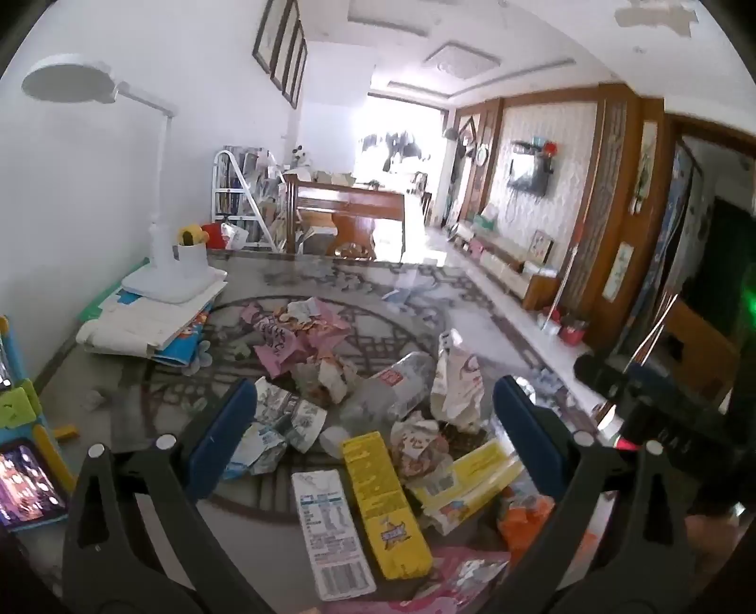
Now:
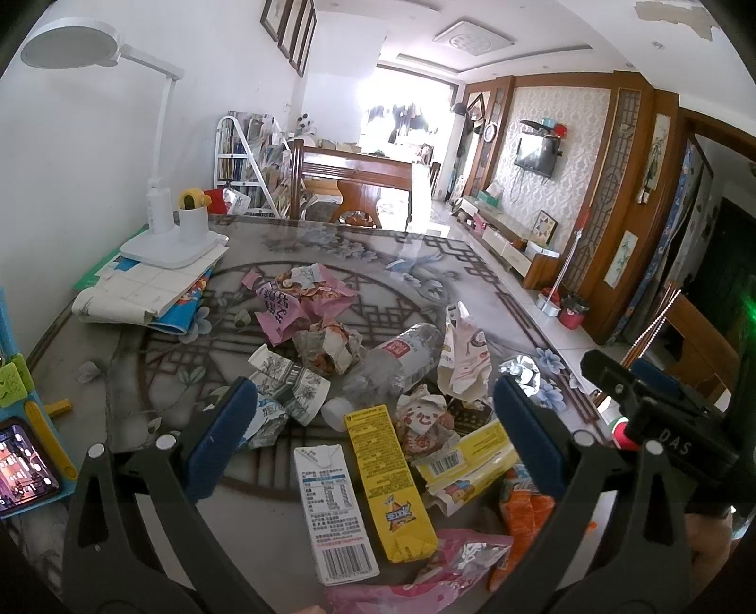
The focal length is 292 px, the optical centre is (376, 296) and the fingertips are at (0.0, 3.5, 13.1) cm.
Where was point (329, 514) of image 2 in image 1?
[326, 534]
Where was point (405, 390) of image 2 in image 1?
[400, 417]
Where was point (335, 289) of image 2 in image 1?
[330, 322]
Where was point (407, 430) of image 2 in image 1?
[401, 455]
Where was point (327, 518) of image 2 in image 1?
[325, 538]
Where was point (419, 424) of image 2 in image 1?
[412, 448]
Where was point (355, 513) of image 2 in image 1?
[352, 533]
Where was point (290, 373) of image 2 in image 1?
[288, 403]
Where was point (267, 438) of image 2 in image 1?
[268, 465]
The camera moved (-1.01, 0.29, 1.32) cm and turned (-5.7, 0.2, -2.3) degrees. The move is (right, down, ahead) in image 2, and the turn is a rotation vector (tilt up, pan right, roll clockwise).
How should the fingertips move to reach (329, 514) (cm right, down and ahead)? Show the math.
Same point in image 1: (326, 534)
Lens distortion: too large to triangulate
Depth by eye ≈ 15.3 cm
Right of the camera ≈ -3.1 cm
Down from the camera ≈ 14.6 cm
From the fingertips = (right, down, depth) - fingertips = (-3.1, 14.6, 15.3) - (0.0, 3.5, 13.1) = (-3.1, 11.1, 2.2) cm
Is that point where the fingertips would close? no
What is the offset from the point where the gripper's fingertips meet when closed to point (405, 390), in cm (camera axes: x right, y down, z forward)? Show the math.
Same point in image 1: (400, 417)
Lens distortion: small
Corrected for the turn = (400, 417) rotated by (5.7, -0.2, 2.3) degrees = (394, 385)
Shift in x = 394 - 405 = -11 px
Pixels from centre = 394 - 376 = 18 px
Depth = (focal length * move right - pixels from centre * move ahead) / shift = (292 * (-1.01) - 18 * 1.32) / (-11) = (-294.92 - 23.76) / (-11) = -318.68 / (-11) = 29.0 cm
Right of the camera ≈ 3.0 cm
Down from the camera ≈ 9.8 cm
From the fingertips = (right, down, depth) - fingertips = (3.0, 9.8, 29.0) - (0.0, 3.5, 13.1) = (3.0, 6.3, 15.9) cm
Is that point where the fingertips would close? no
